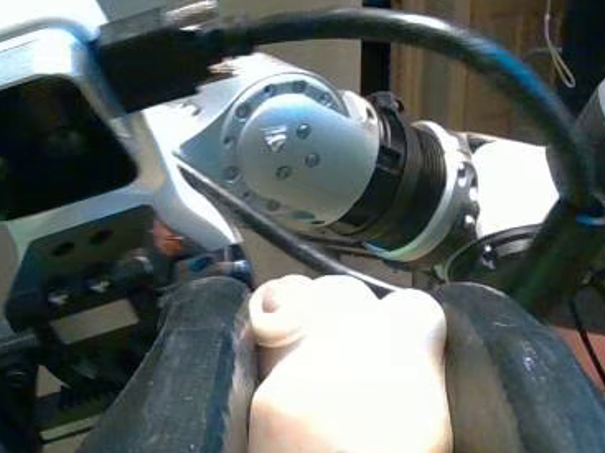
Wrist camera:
[INFO] the point at (371, 112)-the point at (129, 317) closer to camera: point at (129, 317)
[INFO] the point at (198, 303)-the point at (111, 126) closer to camera: point at (198, 303)
[INFO] the point at (361, 378)-the point at (96, 277) closer to camera: point at (361, 378)
